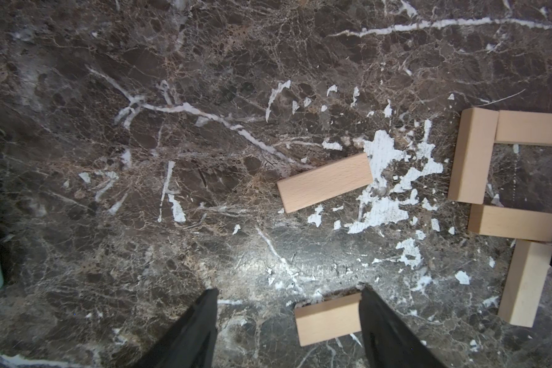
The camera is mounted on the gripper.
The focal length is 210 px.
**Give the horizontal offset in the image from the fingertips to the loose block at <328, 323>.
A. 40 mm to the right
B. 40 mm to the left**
A

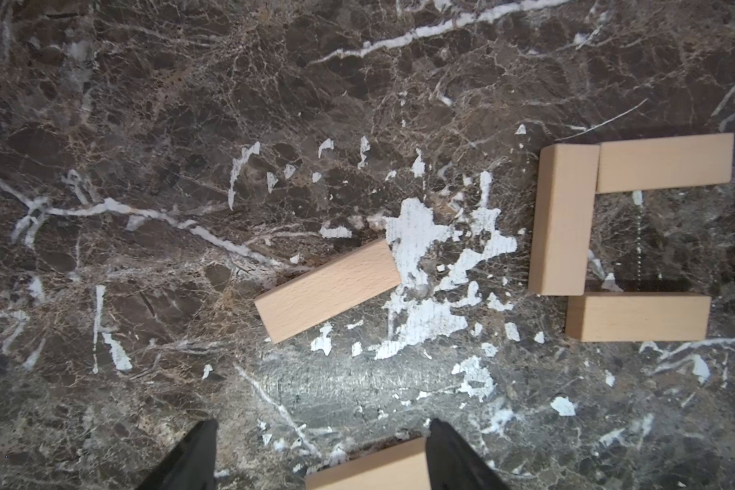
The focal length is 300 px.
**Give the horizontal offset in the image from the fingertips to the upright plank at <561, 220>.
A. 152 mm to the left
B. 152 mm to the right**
B

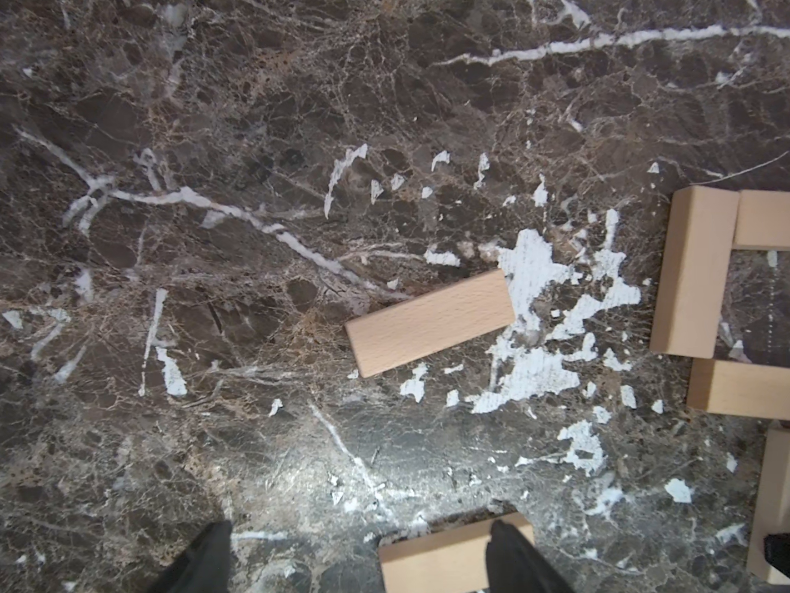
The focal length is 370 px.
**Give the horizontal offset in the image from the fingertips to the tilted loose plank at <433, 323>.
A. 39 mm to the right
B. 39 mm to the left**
A

